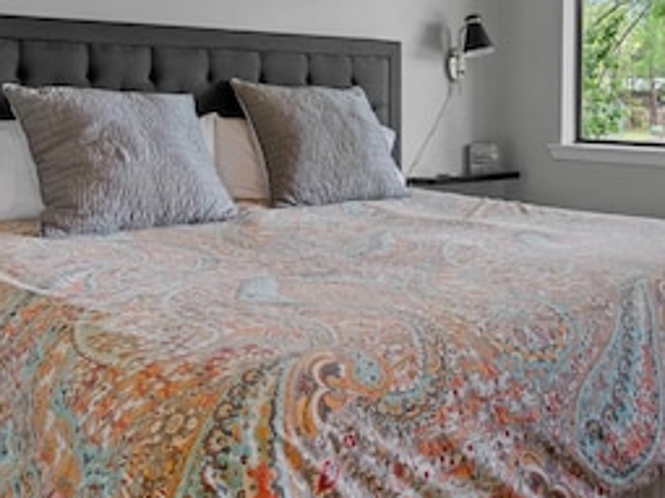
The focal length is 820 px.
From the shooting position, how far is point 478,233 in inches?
95.6

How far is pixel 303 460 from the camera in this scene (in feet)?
4.11

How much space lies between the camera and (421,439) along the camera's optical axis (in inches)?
54.8

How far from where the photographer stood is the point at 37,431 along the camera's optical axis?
4.99ft

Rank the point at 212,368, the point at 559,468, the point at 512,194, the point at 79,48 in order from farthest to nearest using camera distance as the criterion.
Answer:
the point at 512,194
the point at 79,48
the point at 559,468
the point at 212,368

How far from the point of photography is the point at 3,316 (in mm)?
1873

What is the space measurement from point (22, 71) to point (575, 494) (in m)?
2.44

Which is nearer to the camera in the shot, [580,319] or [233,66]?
[580,319]

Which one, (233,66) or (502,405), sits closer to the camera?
(502,405)

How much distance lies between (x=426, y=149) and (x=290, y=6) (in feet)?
3.48

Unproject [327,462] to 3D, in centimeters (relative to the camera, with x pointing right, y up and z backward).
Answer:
(0, -31, -128)

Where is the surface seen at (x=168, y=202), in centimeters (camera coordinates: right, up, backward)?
(-50, 16, -272)

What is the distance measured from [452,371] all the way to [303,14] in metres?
2.71

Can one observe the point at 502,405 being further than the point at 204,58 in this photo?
No

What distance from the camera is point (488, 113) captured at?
14.9ft

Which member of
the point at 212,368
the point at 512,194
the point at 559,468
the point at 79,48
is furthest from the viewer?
the point at 512,194

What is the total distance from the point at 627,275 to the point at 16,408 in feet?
4.11

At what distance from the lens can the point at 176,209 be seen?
8.98 ft

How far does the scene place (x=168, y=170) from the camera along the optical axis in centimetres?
276

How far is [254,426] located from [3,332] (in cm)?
81

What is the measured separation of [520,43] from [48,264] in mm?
3049

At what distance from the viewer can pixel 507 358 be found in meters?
1.52

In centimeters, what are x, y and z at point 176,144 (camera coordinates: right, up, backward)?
(-51, 36, -286)
